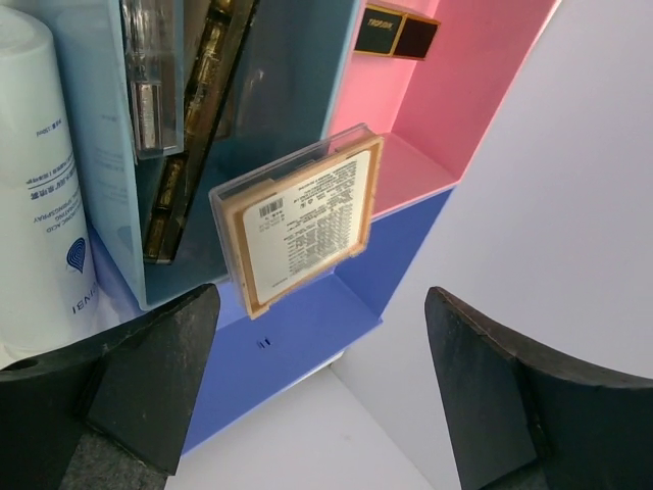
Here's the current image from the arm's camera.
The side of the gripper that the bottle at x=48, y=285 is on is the left.
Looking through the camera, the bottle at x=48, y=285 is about 0.15 m away.
